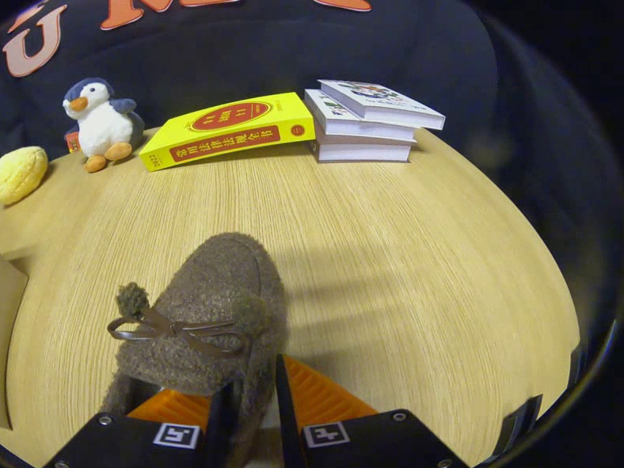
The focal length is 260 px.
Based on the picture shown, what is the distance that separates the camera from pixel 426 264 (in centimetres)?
24.2

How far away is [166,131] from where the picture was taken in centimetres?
37.2

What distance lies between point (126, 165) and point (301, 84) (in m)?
0.456

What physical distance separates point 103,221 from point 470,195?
52.4 centimetres

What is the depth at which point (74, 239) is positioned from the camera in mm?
234

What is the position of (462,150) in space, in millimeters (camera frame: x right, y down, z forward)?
(492, -303, 683)

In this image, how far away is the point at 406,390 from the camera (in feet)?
0.502

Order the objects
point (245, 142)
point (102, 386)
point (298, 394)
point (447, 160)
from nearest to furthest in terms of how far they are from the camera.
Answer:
point (298, 394)
point (102, 386)
point (245, 142)
point (447, 160)

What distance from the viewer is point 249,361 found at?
0.110 meters

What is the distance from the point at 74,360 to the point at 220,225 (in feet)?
0.732

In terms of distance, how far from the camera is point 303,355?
0.171 m

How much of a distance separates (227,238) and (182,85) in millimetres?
590

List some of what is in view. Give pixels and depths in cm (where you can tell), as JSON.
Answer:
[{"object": "yellow book", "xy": [230, 129], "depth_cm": 32.3}, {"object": "plush penguin", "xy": [100, 124], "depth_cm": 32.1}, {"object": "wooden table", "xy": [412, 276], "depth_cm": 23.0}, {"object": "brown fuzzy slipper shoe", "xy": [207, 308], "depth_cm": 12.4}, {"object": "yellow round cushion-like toy", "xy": [17, 174]}]

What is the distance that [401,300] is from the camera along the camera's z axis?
0.692ft

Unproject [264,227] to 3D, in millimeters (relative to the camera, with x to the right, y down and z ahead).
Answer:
(-48, -8, 263)

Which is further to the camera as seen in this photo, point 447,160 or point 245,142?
point 447,160

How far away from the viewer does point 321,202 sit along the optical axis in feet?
0.983

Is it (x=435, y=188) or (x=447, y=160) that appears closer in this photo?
(x=435, y=188)
